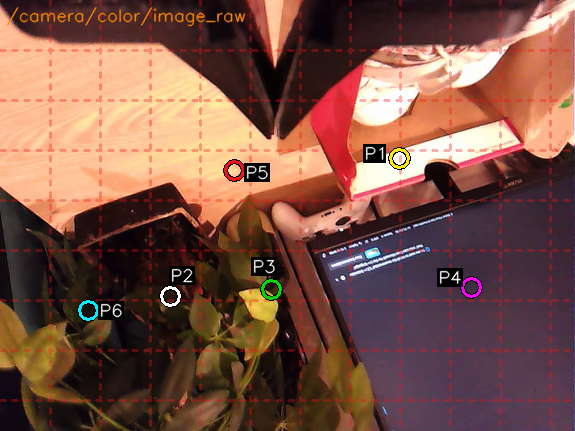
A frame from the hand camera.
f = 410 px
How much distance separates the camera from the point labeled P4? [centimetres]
About 45.9 centimeters
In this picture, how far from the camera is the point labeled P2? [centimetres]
About 43.0 centimeters
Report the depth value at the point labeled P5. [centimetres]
About 49.1 centimeters
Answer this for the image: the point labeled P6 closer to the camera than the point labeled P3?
Yes
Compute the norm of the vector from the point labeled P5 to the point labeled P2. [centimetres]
About 16.4 centimeters
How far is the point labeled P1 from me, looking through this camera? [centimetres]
About 43.4 centimeters
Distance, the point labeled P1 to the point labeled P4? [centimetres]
About 16.8 centimeters
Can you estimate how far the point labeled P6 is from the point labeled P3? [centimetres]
About 19.9 centimeters
